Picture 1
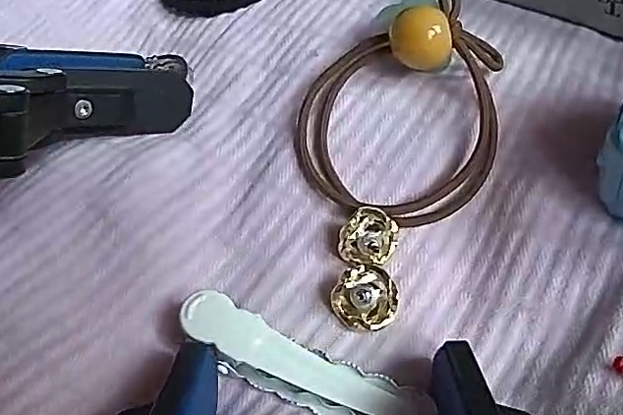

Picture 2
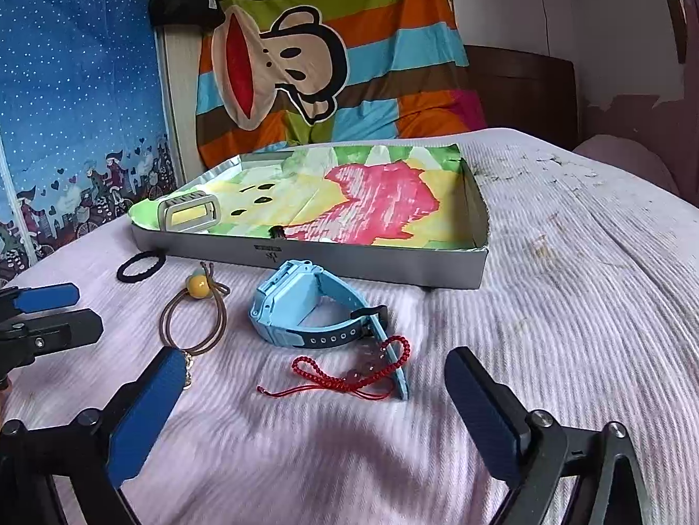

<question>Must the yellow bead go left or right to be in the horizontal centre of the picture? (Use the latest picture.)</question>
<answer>Right</answer>
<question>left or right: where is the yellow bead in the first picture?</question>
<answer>Right</answer>
